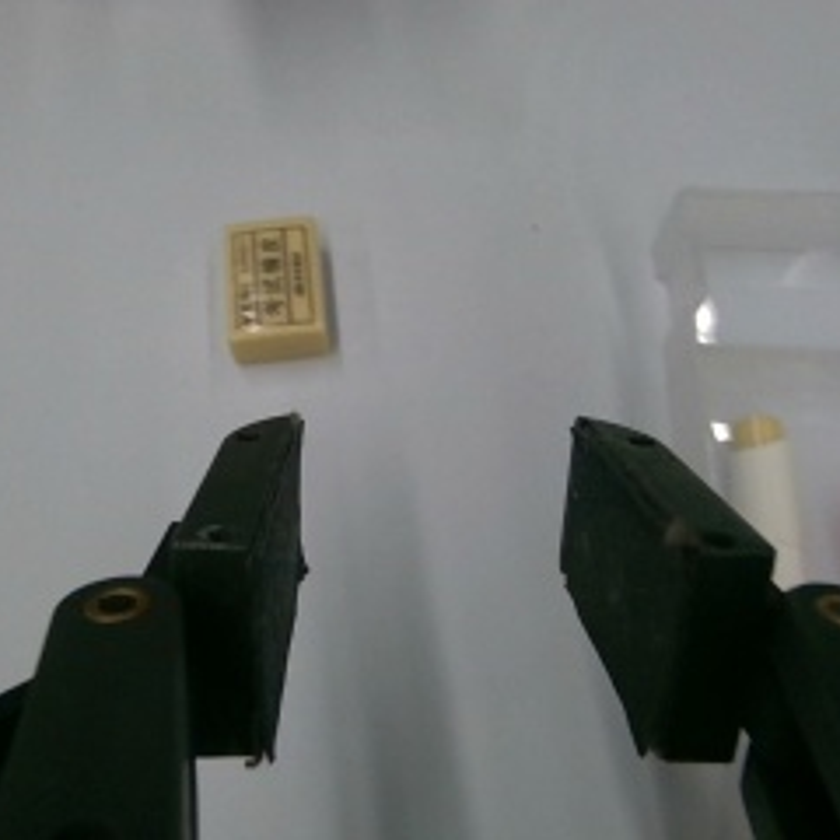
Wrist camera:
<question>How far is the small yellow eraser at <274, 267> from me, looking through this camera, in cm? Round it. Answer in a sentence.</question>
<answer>The small yellow eraser at <274, 267> has a depth from the camera of 18 cm.</answer>
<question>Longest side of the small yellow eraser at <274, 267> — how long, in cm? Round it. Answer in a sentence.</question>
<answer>The maximum extent of the small yellow eraser at <274, 267> is roughly 3 cm.</answer>
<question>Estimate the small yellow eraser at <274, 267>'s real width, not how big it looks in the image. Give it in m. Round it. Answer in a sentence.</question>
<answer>Width-wise, the small yellow eraser at <274, 267> comes in at 0.02 m.</answer>
